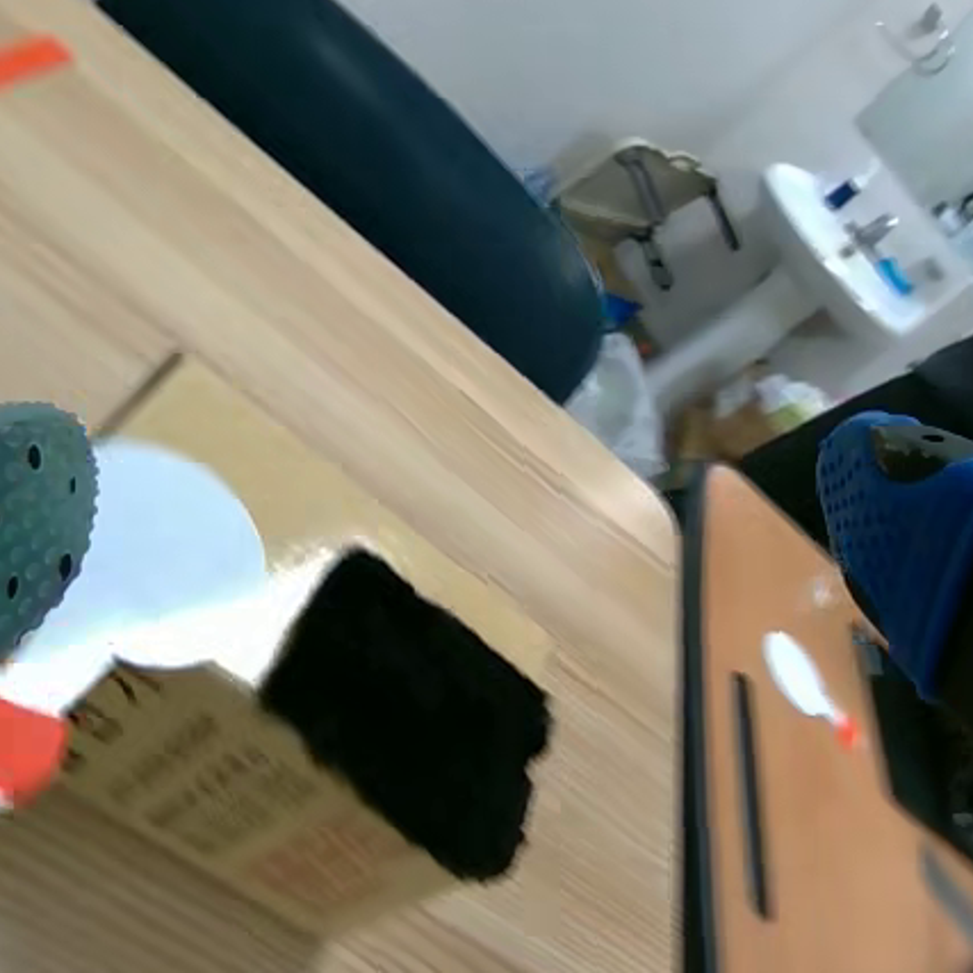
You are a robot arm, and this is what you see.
Would you say the black fur cloth located at (404, 705) is wider than 7 in? (Y/N) -> N.
what's the real distance the black fur cloth located at (404, 705) to the cardboard box located at (176, 755) -> 2.8 in.
